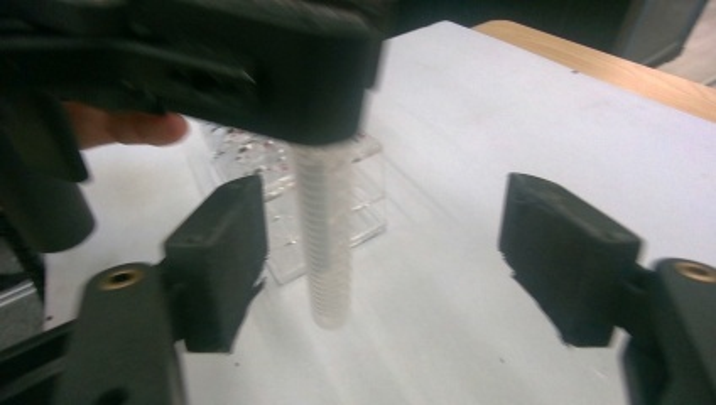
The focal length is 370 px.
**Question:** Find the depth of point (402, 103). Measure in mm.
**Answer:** 361 mm.

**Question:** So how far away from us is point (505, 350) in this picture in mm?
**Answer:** 187 mm.

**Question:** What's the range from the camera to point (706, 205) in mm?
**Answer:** 241 mm.

